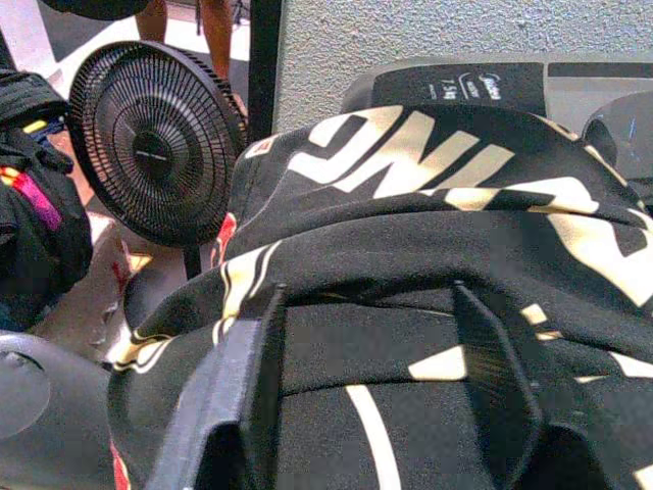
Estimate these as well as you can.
- the spot at x=406, y=351 depth estimate: 4.2 in
- depth to the black floor fan at pixel x=158, y=144: 28.7 in
- distance from camera to the dark bag at pixel x=37, y=204: 25.9 in
- the spot at x=554, y=133 minus the spot at x=230, y=359 depth: 3.2 in
